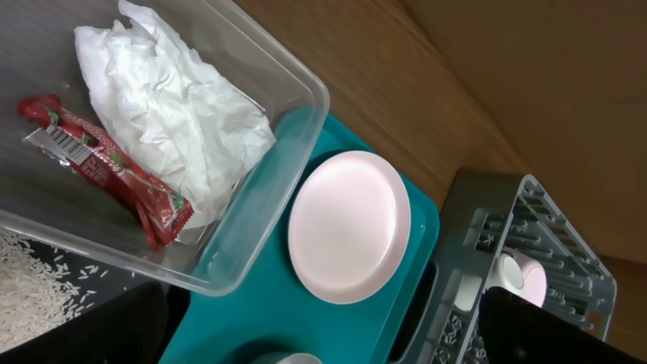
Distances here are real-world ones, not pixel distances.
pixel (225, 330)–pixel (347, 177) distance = 22 cm
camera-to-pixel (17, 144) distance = 25 cm
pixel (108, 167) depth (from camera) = 24 cm
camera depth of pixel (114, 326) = 7 cm
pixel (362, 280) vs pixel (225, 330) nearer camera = pixel (225, 330)
